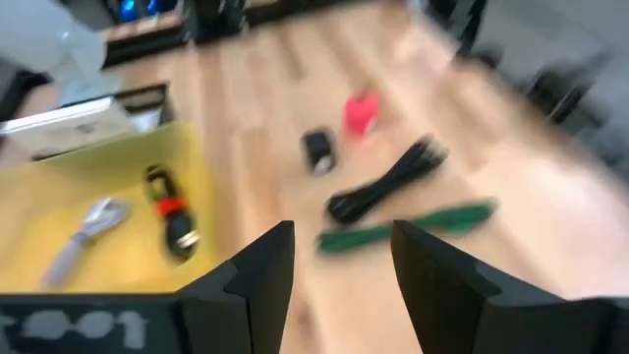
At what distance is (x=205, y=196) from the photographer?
340mm

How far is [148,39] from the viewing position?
2.181 feet

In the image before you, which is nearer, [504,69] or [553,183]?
[553,183]

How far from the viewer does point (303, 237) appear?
0.322m

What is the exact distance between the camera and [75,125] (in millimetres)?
339

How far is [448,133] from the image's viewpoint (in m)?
0.393

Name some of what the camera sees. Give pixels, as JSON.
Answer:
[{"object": "black cable", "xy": [386, 184]}]

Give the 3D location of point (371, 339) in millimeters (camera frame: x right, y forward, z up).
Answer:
(44, 254, -127)

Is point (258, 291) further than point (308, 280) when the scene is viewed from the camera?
No

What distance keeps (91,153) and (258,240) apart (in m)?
0.364

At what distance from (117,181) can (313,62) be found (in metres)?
0.349

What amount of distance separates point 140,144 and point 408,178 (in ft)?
0.997

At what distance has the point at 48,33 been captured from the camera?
17.10 inches

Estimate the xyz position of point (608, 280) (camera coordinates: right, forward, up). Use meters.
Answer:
(0.240, 0.260, -0.082)

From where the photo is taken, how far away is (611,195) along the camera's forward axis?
0.310 metres

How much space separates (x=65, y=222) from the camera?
373 millimetres

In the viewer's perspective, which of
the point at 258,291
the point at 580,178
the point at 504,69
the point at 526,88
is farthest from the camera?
the point at 504,69

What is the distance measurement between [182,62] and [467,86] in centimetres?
50.2
